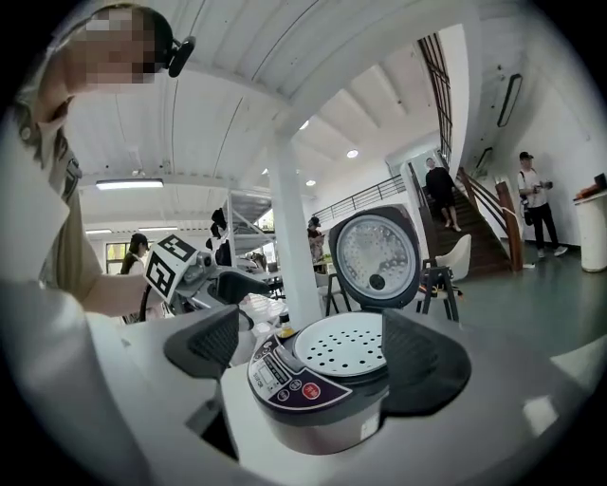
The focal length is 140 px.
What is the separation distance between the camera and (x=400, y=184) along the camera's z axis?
5.241m

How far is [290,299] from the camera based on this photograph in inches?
50.48

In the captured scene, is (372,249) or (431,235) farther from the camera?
(431,235)

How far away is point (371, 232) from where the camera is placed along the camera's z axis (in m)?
0.348

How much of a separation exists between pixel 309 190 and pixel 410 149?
575.1 cm

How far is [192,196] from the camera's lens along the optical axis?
269.3 cm

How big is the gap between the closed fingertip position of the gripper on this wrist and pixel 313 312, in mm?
1342

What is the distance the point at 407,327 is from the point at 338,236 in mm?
373

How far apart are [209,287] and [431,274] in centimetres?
106.0

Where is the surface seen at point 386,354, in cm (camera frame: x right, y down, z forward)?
(5.0, 7.4, 7.0)

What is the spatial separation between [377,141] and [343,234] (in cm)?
747.0

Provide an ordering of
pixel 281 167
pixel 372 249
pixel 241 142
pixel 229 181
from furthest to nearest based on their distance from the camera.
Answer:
pixel 229 181, pixel 241 142, pixel 281 167, pixel 372 249

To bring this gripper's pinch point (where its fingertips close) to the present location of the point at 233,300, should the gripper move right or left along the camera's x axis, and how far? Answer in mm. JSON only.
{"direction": "left", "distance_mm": 144}

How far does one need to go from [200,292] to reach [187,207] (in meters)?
4.314

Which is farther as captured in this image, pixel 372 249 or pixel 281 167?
pixel 281 167

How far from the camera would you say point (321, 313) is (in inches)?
56.41

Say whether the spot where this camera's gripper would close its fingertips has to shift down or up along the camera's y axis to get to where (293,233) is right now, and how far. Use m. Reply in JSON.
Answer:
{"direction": "up", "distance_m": 0.110}

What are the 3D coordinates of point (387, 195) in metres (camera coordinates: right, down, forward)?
(3.523, -1.952, 5.707)

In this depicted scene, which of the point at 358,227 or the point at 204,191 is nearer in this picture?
the point at 358,227

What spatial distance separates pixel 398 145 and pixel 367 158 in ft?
5.201

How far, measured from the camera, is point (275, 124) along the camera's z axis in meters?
1.448

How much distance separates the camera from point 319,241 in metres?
2.845

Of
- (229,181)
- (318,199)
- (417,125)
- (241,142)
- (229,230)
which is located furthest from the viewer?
(318,199)

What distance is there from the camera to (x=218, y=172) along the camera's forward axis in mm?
2216

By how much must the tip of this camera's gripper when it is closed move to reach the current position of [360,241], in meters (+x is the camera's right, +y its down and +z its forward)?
(0.154, -0.046, 0.274)

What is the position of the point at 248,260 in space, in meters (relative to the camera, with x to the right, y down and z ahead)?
(-0.781, 0.280, 1.768)

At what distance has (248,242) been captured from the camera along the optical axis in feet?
5.244
